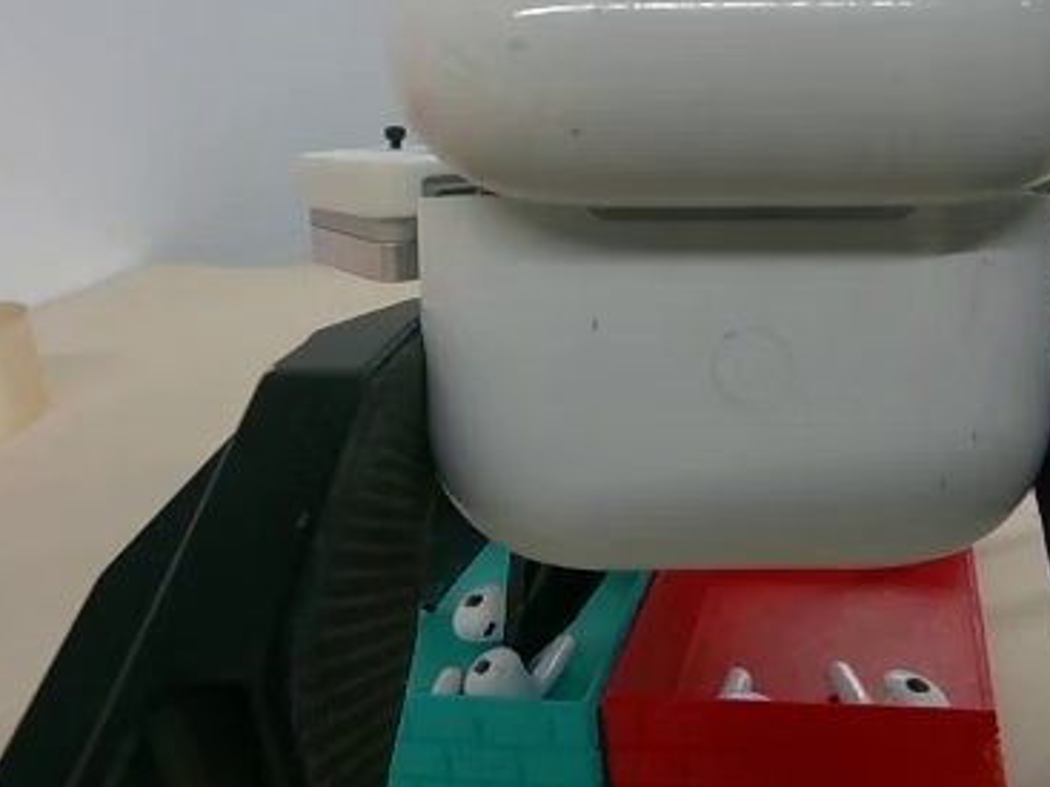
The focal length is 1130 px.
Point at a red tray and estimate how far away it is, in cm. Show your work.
Location: (791, 782)
Edges: (609, 745), (997, 719)
Span in the image = √((997 − 609)² + (745 − 719)²) = 389 px
Actual span ≈ 7.0 cm
Depth = focal length × actual span ÷ span in the image = 1130 × 7.0 ÷ 389 = 20.3 cm
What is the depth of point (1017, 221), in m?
0.082
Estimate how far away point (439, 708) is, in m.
0.214
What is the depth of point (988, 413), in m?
0.082
